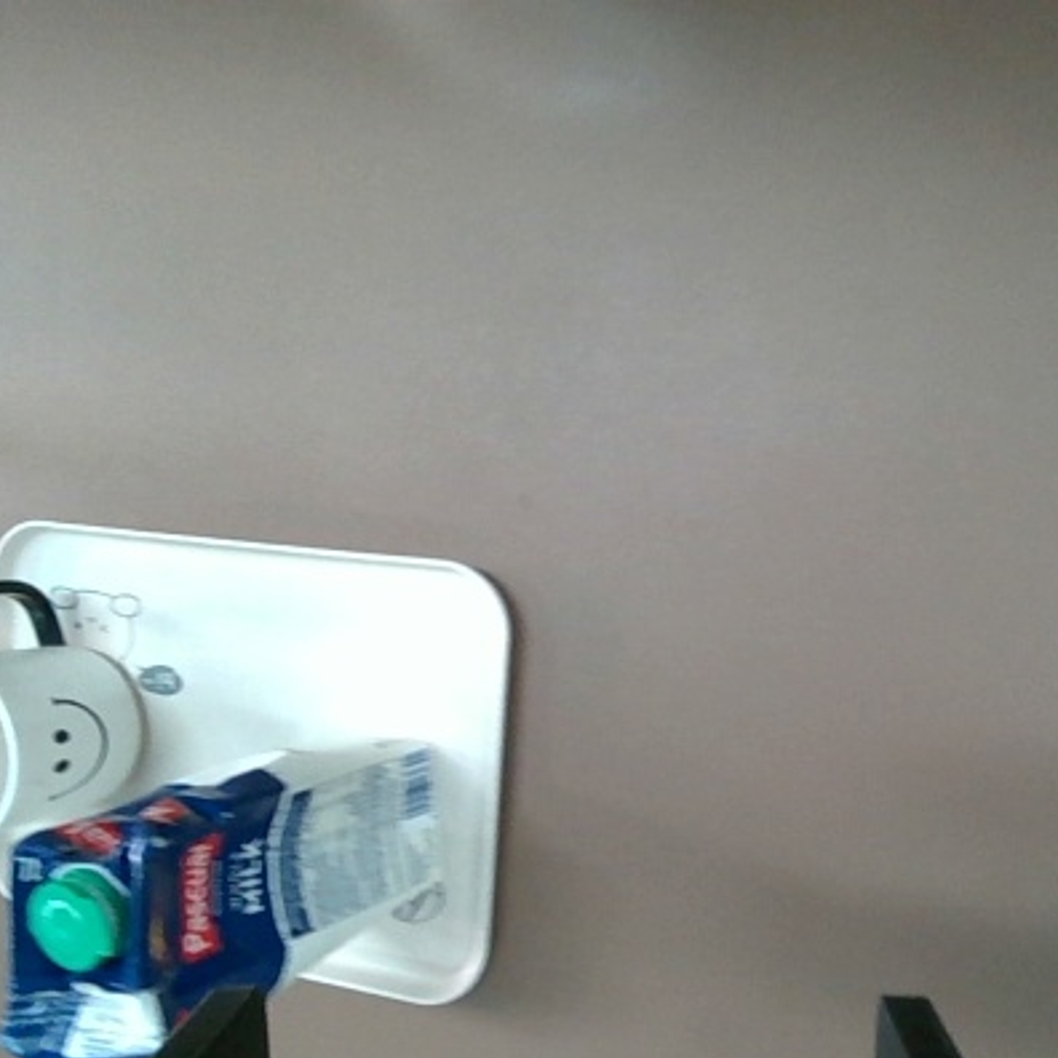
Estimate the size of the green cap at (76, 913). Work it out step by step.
Actual size ≈ 3.1 cm
Edge pixels: (59, 878), (102, 964)
Size in the image = √((102 − 59)² + (964 − 878)²) = 96 px
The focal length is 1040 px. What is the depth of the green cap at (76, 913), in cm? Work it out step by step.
Distance = focal length × actual size / size in the image = 1040 × 3.1 / 96 = 33.6 cm
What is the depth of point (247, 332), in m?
0.519
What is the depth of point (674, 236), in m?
0.457
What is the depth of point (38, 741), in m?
0.485
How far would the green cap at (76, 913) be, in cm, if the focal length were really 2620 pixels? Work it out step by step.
Distance = focal length × actual size / size in the image = 2620 × 3.1 / 96 = 84.6 cm
